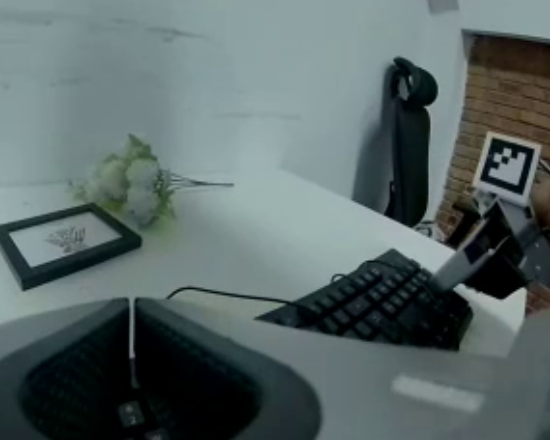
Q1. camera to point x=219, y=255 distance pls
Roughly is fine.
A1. 15 inches

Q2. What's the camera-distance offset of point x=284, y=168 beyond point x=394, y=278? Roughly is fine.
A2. 19 inches

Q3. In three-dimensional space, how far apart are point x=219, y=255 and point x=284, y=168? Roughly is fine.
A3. 20 inches

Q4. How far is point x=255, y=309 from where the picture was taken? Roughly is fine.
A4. 12 inches

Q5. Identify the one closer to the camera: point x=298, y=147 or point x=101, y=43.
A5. point x=101, y=43

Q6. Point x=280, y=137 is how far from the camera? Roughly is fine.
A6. 30 inches

